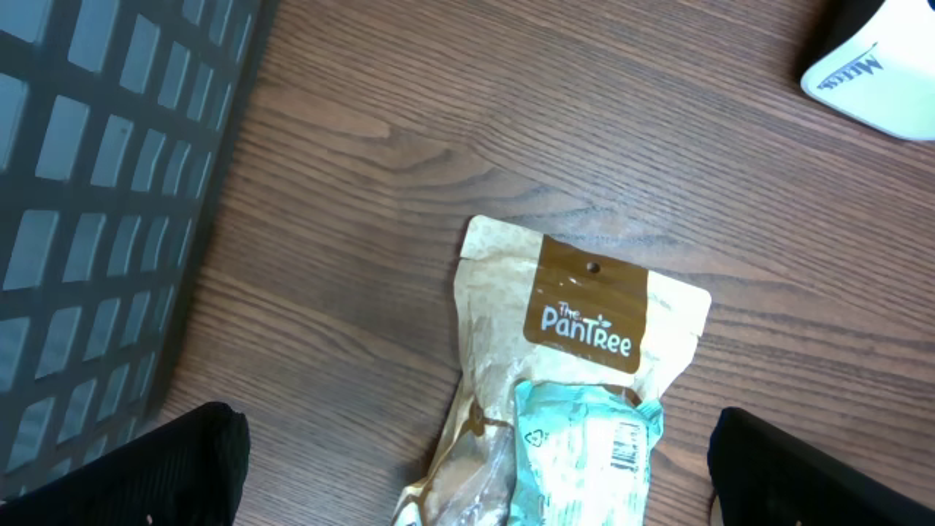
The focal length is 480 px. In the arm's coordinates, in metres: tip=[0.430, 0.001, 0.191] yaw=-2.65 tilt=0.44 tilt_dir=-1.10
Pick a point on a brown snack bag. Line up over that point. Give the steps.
Brown snack bag: at (573, 319)
Where the gripper would land: (463, 321)
Error right in the image: about 0.060 m
Error up in the image: about 0.003 m
Image right, in the arm's axes = (cos(yaw), sin(yaw)) = (cos(-2.65), sin(-2.65)) = (-0.882, -0.472)
Image up, in the arm's axes = (-sin(yaw), cos(yaw)) = (0.472, -0.882)
Move = error right * image right + error up * image up = 0.060 * (-0.882, -0.472) + 0.003 * (0.472, -0.882) = (-0.052, -0.031) m
New position = tip + move = (0.430, 0.001) + (-0.052, -0.031) = (0.378, -0.030) m
Length of the move = sqrt((-0.052)^2 + (-0.031)^2) = 0.061 m
Lined up before moving (within 0.02 m)? 0.061 >= 0.02, so no
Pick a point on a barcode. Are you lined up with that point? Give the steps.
Barcode: at (628, 436)
Where the gripper would land: (463, 321)
Error right in the image: about 0.084 m
Error up in the image: about -0.054 m
Image right, in the arm's axes = (cos(yaw), sin(yaw)) = (cos(-2.65), sin(-2.65)) = (-0.882, -0.472)
Image up, in the arm's axes = (-sin(yaw), cos(yaw)) = (0.472, -0.882)
Move = error right * image right + error up * image up = 0.084 * (-0.882, -0.472) + (-0.054) * (0.472, -0.882) = (-0.100, 0.008) m
New position = tip + move = (0.430, 0.001) + (-0.100, 0.008) = (0.330, 0.009) m
Length of the move = sqrt((-0.100)^2 + 0.008^2) = 0.100 m
Lined up (within 0.02 m)? 0.100 >= 0.02, so no
